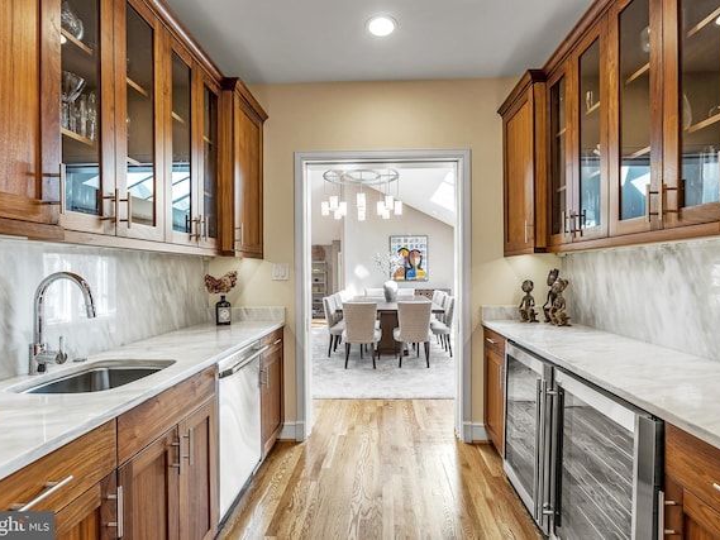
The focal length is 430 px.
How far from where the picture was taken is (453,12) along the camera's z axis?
2336mm

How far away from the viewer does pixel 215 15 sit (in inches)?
94.7

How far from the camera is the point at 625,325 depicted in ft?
7.47

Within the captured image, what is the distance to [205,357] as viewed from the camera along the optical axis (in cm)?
189

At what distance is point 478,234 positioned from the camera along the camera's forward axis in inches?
124

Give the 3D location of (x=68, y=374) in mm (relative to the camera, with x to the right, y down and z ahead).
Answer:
(-1108, 401, 1656)

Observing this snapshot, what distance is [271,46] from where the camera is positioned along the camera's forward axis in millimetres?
2713

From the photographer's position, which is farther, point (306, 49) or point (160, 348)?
point (306, 49)

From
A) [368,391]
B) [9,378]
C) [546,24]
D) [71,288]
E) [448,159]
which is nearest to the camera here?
[9,378]

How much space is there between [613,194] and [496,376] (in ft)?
4.75

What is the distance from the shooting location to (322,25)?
2.48m

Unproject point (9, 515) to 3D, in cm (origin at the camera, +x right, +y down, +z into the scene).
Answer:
(-71, 50, 89)

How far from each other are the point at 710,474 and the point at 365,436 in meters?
2.55

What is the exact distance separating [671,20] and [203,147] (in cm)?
221

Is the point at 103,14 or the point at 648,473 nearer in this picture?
the point at 648,473

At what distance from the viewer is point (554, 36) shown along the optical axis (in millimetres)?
2595

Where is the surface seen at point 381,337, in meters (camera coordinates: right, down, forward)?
(0.32, 0.99, 6.30)

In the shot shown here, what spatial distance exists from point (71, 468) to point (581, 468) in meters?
1.70

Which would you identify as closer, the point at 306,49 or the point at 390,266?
the point at 306,49

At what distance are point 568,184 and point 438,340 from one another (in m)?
5.40

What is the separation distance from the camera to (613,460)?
139 centimetres

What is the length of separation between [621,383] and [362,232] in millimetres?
9772

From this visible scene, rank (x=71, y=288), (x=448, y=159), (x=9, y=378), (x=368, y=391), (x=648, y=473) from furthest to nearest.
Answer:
(x=368, y=391)
(x=448, y=159)
(x=71, y=288)
(x=9, y=378)
(x=648, y=473)
